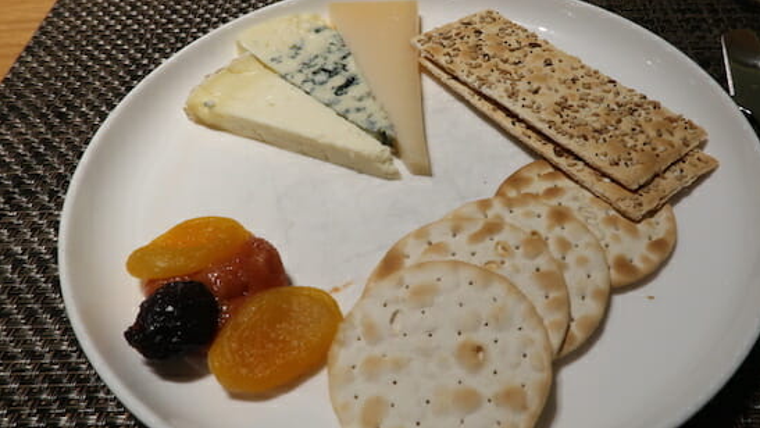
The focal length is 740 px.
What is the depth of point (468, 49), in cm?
29.7
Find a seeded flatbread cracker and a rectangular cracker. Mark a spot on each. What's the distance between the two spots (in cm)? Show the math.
Seeded flatbread cracker: pixel (584, 170), depth: about 25.9 cm
Rectangular cracker: pixel (562, 96), depth: about 28.0 cm
Difference in the image plane: about 2.9 cm
Depth difference = 28.0 - 25.9 = 2.1 cm
Straight-line distance = sqrt(difference in the image plane^2 + depth difference^2) = sqrt(2.9^2 + 2.1^2) = 3.6 cm
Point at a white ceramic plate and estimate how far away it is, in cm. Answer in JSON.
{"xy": [370, 213], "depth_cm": 25.5}
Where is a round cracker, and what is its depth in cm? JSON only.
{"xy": [439, 373], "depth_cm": 20.2}
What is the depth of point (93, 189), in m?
0.253
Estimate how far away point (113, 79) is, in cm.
30.6
